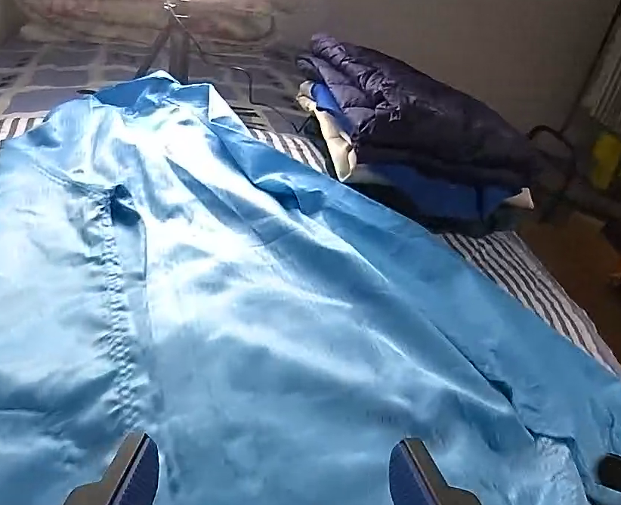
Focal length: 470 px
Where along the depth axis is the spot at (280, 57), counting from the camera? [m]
1.362 m
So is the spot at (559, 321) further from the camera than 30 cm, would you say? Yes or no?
yes
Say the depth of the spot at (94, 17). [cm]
101.1 cm
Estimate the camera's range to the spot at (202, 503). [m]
0.240 m
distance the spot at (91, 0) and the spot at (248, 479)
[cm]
119.7 cm
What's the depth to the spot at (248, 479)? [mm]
262 mm
